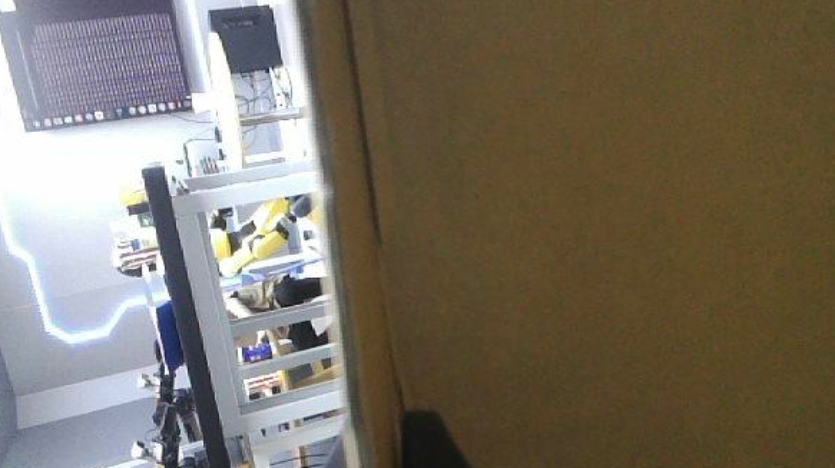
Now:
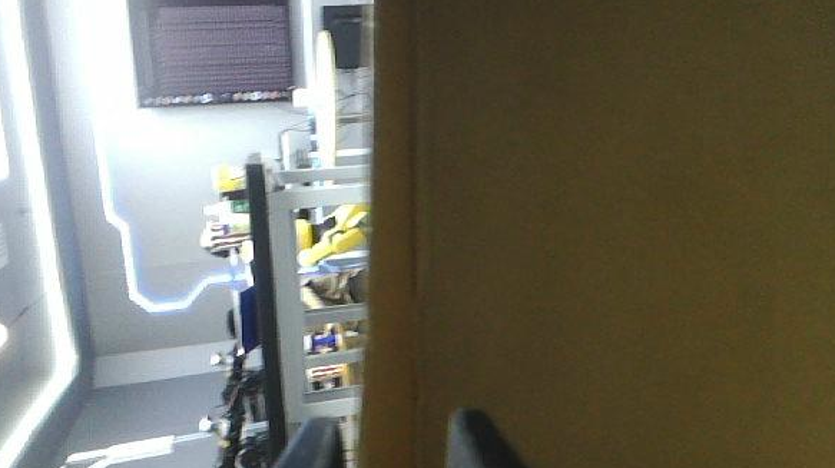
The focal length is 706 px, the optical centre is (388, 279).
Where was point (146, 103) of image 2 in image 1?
[34, 127]
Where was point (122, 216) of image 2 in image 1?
[25, 247]
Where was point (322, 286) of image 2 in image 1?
[250, 298]
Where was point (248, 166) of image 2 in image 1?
[146, 170]
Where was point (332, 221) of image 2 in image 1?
[251, 226]
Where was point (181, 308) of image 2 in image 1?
[100, 336]
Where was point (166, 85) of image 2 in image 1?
[53, 105]
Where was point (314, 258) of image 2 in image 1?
[236, 266]
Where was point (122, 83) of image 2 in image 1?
[6, 107]
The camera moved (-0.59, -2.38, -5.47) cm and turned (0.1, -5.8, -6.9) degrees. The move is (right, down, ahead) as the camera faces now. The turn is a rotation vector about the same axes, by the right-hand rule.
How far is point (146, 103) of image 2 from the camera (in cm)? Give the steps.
Same point in image 1: (34, 127)
Lens distortion: small
With the camera's turn undone = (34, 127) rotated by (-0.1, 5.8, 6.9) degrees = (139, 99)
Shift in x = 139 − 146 = -7 px, too small to triangulate
Depth ≈ 489.9 cm
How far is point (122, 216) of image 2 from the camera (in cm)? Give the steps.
Same point in image 1: (25, 247)
Lens distortion: small
With the camera's turn undone = (25, 247) rotated by (-0.1, 5.8, 6.9) degrees = (117, 212)
Shift in x = 117 − 122 = -5 px, too small to triangulate
Depth ≈ 497.8 cm
